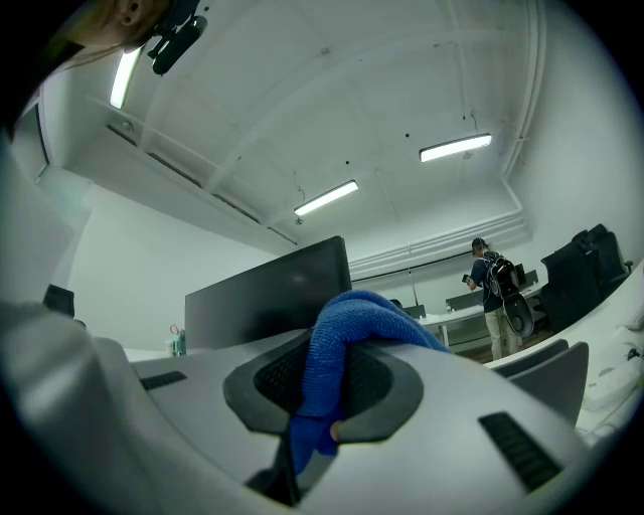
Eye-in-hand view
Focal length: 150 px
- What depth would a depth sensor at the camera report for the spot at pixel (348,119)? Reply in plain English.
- It's roughly 1.7 m from the lens.
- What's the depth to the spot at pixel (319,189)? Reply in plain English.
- 2.7 m, roughly.
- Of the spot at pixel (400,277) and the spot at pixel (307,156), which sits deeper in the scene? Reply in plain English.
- The spot at pixel (400,277), by depth.
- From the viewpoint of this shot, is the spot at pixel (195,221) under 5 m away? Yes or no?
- yes
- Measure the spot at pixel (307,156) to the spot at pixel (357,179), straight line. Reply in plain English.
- Looks like 1.0 m.
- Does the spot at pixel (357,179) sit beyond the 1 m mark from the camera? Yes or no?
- yes
